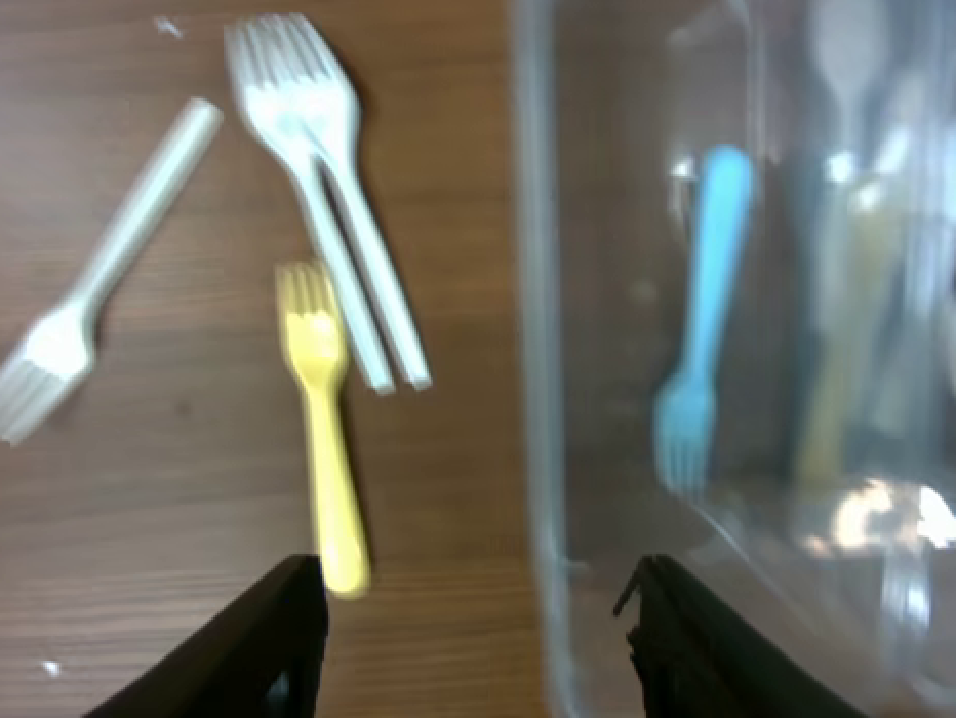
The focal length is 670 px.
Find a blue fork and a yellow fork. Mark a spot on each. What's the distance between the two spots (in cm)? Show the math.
Blue fork: pixel (684, 403), depth: about 32.7 cm
Yellow fork: pixel (306, 298), depth: about 29.9 cm
Difference in the image plane: about 18.4 cm
Depth difference = 32.7 - 29.9 = 2.8 cm
Distance = sqrt(difference in the image plane^2 + depth difference^2) = sqrt(18.4^2 + 2.8^2) = 18.6 cm
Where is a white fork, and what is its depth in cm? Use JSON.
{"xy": [50, 362], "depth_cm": 29.2}
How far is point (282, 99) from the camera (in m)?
0.273
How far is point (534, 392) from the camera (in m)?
0.319
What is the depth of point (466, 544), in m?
0.329
